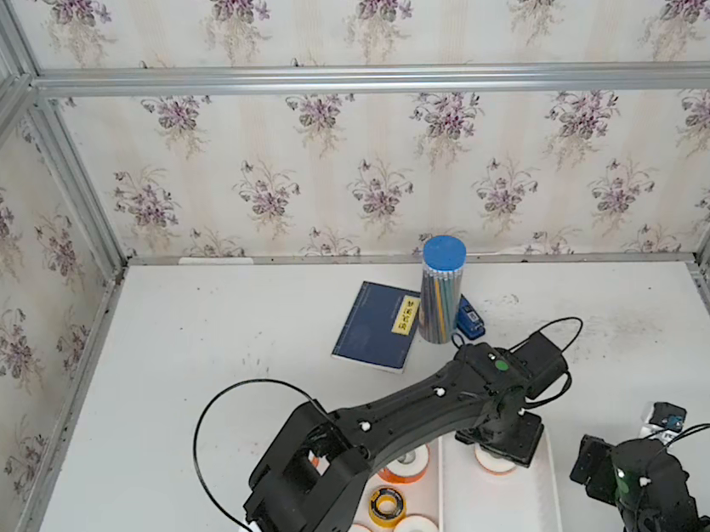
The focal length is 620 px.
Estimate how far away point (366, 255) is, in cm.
126.7
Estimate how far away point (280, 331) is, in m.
1.116
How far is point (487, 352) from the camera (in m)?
0.705
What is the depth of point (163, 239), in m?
1.234
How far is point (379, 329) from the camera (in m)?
1.111
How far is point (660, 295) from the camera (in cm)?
119.6
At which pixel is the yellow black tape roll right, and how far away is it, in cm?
(387, 507), 89.9 cm
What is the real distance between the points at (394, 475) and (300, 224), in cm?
54.4
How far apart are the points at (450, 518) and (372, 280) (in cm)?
48.5
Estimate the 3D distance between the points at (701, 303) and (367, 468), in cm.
89.4
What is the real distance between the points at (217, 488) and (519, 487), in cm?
52.6
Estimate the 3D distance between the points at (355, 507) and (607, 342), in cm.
70.5
